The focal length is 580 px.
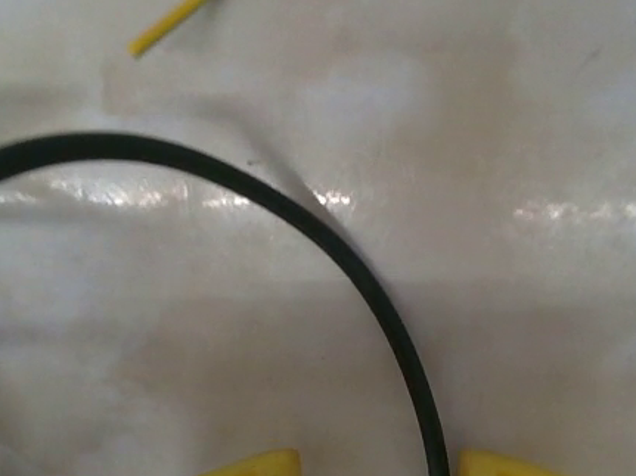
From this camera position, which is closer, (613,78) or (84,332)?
(613,78)

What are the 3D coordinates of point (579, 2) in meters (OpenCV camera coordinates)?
(0.035, -0.031, 0.075)

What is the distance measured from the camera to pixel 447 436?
0.091 metres

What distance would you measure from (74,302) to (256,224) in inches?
1.31

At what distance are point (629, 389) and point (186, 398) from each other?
7.1 centimetres

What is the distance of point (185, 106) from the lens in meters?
0.087

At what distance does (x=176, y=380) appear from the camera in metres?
0.097

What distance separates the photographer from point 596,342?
8.4 cm

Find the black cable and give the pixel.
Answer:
(390, 327)

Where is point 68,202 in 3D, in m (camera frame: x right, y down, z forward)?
(-0.038, -0.005, 0.093)

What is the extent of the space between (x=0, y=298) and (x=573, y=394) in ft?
0.306

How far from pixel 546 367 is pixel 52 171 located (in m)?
0.082

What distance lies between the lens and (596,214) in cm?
8.0

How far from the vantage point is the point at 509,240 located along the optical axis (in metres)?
0.083

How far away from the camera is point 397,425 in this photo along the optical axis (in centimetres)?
9.2

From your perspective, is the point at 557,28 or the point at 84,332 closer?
the point at 557,28

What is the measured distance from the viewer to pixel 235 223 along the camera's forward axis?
3.53 inches
